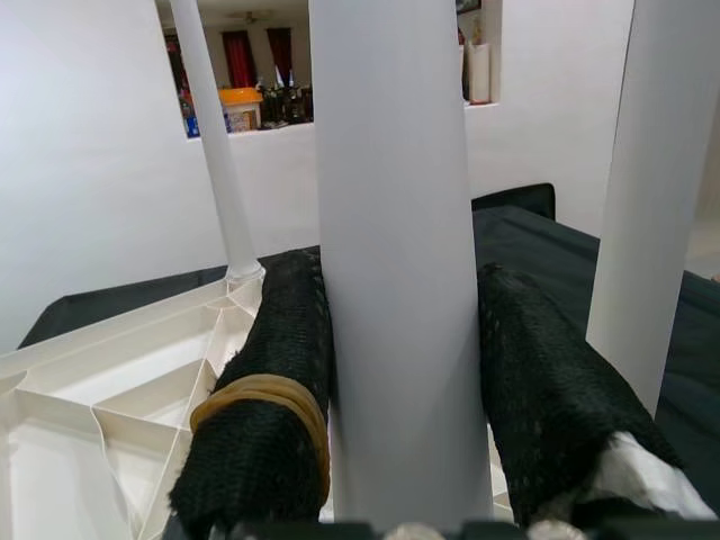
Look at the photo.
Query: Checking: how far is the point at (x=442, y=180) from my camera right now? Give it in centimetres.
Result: About 7.8 centimeters.
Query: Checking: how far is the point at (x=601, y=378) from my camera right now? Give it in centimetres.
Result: About 5.9 centimeters.
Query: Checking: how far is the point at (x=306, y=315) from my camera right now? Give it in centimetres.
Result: About 7.7 centimeters.
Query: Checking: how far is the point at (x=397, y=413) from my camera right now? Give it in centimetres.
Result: About 7.9 centimeters.
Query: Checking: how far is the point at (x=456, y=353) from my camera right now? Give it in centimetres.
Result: About 7.9 centimeters.
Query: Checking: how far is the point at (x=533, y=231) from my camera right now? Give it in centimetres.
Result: About 86.1 centimeters.
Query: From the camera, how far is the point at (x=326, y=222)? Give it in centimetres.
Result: Maybe 8.4 centimeters.
